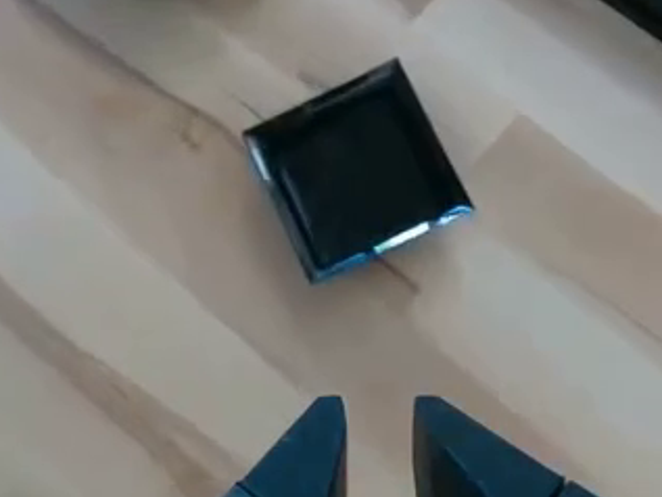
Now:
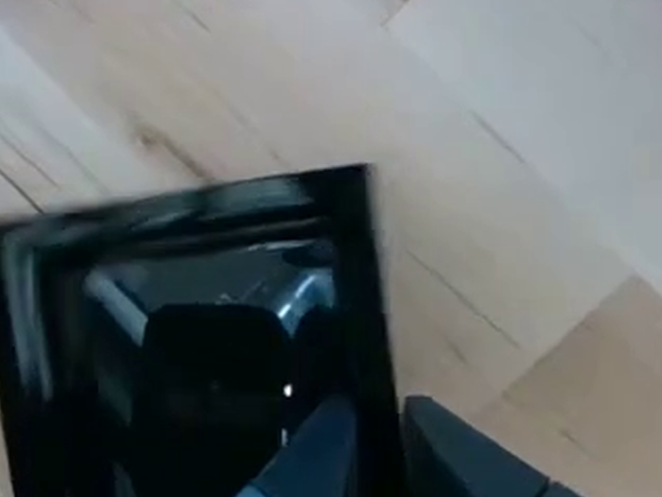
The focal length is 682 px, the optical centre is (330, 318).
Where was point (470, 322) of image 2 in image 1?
[455, 137]
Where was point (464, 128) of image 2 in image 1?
[443, 60]
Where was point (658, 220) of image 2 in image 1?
[526, 87]
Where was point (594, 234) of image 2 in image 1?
[501, 95]
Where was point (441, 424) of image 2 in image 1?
on the gripper
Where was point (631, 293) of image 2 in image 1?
[520, 116]
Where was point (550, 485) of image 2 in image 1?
on the gripper
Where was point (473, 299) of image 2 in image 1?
[455, 127]
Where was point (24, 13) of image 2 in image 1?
[248, 34]
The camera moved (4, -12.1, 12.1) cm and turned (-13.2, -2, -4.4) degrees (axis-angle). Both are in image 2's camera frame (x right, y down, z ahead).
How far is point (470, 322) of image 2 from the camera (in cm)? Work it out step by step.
Same point in image 1: (455, 137)
Lens distortion: small
With the camera's turn undone = (455, 137) rotated by (13.2, 2, 4.4) degrees = (514, -35)
Shift in y = -35 - 322 = -357 px
Pixels from centre = -35 - 318 = -353 px
Depth = (focal length * move down - pixels from centre * move ahead) / shift = (682 * (-12.1) - (-353) * 12.1) / (-357) = (-8252.2 - (-4271.3)) / (-357) = -3980.9 / (-357) = 11.2 cm
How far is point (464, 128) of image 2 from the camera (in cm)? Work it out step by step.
Same point in image 1: (443, 60)
Lens distortion: small
With the camera's turn undone = (443, 60) rotated by (13.2, 2, 4.4) degrees = (512, -131)
Shift in y = -131 - 128 = -259 px
Pixels from centre = -131 - 318 = -449 px
Depth = (focal length * move down - pixels from centre * move ahead) / shift = (682 * (-12.1) - (-449) * 12.1) / (-259) = (-8252.2 - (-5432.9)) / (-259) = -2819.3 / (-259) = 10.9 cm
